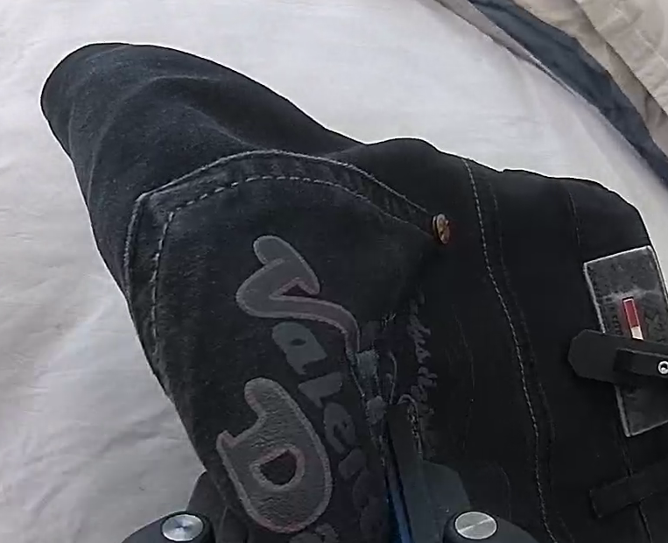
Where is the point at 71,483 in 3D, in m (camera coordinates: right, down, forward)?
(-0.108, 0.086, 0.193)

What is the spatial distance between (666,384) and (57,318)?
0.261 meters

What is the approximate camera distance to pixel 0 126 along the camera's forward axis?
0.290 m

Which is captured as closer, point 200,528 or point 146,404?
point 200,528

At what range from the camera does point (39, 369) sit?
217mm

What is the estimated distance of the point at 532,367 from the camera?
175mm

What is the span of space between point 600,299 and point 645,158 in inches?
34.78

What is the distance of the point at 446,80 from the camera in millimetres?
640

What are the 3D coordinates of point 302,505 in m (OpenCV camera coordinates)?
(-0.005, 0.037, 0.080)

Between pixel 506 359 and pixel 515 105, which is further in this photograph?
pixel 515 105

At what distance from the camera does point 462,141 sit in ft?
1.787

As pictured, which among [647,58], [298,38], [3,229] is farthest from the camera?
[647,58]

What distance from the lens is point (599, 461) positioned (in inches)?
6.84

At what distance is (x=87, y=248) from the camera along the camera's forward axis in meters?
0.269

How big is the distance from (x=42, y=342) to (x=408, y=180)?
0.179m

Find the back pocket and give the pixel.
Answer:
(273,333)

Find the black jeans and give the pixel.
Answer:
(342,280)

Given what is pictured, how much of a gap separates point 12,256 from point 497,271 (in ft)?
0.748

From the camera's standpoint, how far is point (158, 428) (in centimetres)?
22.7
